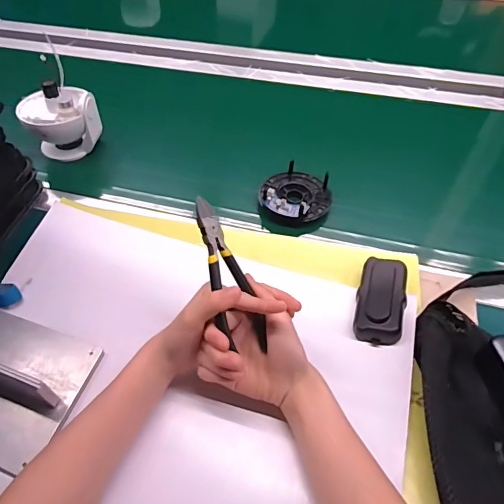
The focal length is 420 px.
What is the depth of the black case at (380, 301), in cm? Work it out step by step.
Opposite edges: (386, 258), (375, 345)
Actual size ~ 10.1 cm
Size in the image = sqrt((386 - 375)**2 + (345 - 258)**2) = 88 px
Distance = focal length * actual size / size in the image = 420 * 10.1 / 88 = 48.2 cm
